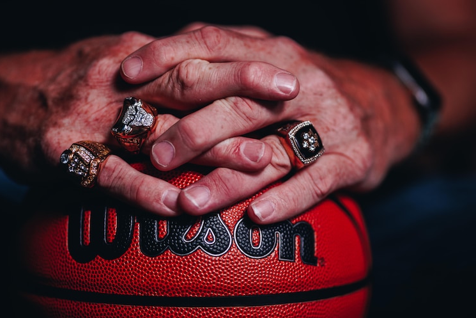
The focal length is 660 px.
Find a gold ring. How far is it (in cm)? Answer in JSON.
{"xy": [134, 123], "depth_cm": 40.3}
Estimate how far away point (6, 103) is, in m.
0.484
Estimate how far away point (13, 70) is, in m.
0.496
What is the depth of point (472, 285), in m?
0.538
